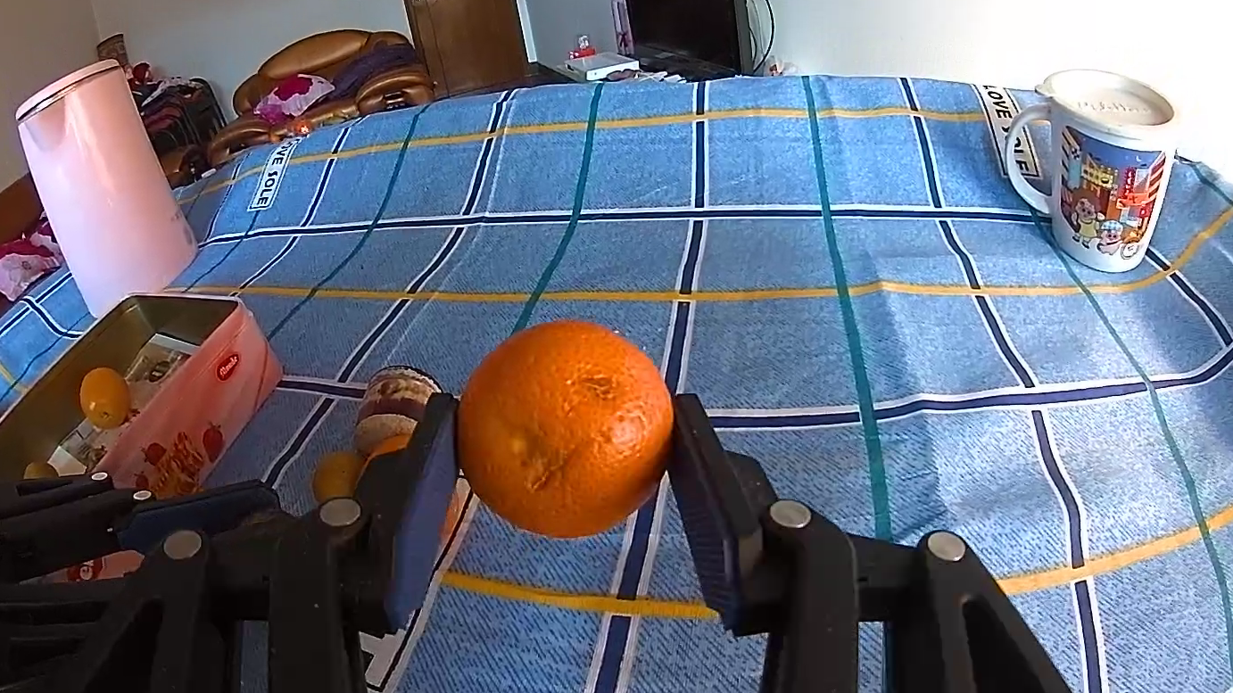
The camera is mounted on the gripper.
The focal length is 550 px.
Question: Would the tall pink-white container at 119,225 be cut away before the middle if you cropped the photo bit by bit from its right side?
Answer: no

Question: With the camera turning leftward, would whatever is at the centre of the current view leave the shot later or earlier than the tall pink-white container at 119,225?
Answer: earlier

